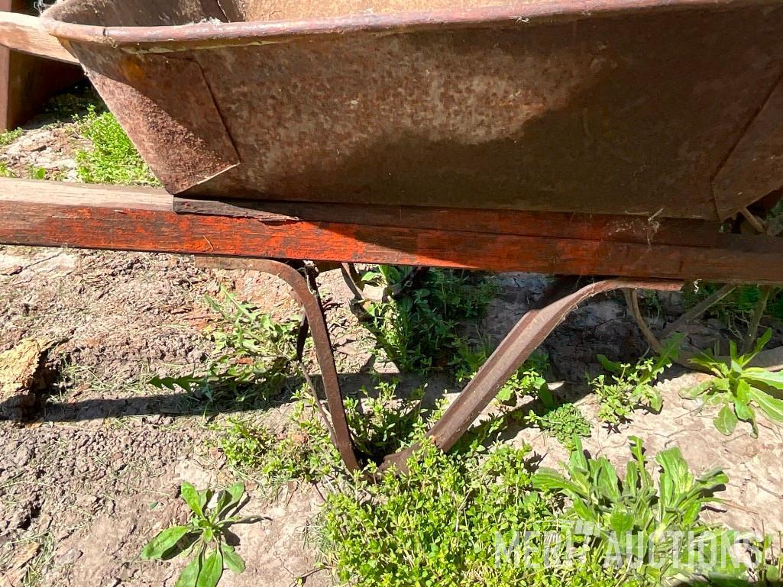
**Give your best guess for how wide the metal leg support @ (x=318, y=340) is. (in mm)**
Around 37 millimetres, I'd say.

**I'd like the real length of the weathered wood plank @ (x=467, y=220), please. (in mm)**
It measures roughly 541 millimetres.

**Looking at this photo, what's the depth of the metal leg support @ (x=318, y=340)? (in mm)**
Approximately 723 millimetres.

